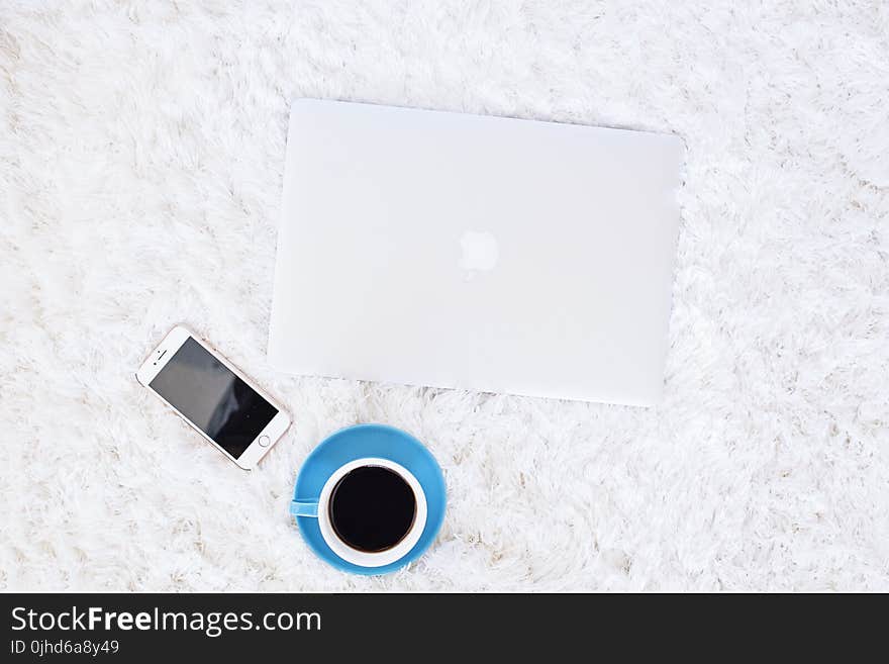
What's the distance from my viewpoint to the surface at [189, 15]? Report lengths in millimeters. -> 1145 millimeters from the camera.
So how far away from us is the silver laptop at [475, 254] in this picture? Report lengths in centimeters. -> Around 110.9 centimeters.
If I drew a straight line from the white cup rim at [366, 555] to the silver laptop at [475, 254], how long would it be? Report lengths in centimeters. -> Around 28.4 centimeters.
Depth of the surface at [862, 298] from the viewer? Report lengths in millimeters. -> Its depth is about 1153 millimeters.
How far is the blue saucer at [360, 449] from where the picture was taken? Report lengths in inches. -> Depth: 43.7 inches.
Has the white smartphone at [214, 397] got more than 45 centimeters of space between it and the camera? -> Yes
